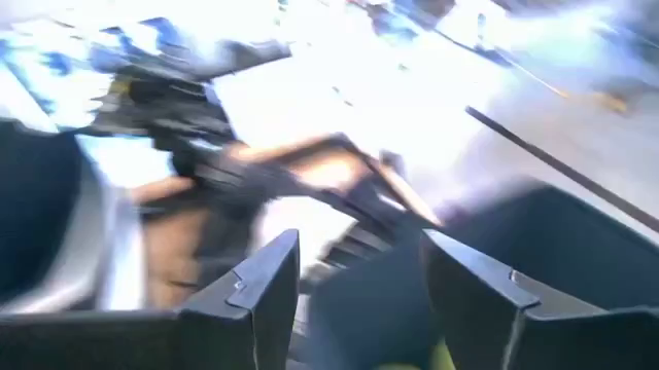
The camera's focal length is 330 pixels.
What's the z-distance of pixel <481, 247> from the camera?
342 millimeters

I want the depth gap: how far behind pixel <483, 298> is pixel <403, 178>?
677 millimeters

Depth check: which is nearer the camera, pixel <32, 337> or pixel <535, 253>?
Pixel <32, 337>

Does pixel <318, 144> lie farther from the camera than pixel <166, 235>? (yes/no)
Yes

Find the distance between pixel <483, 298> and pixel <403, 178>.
688 millimeters

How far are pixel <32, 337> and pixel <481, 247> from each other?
359 millimeters

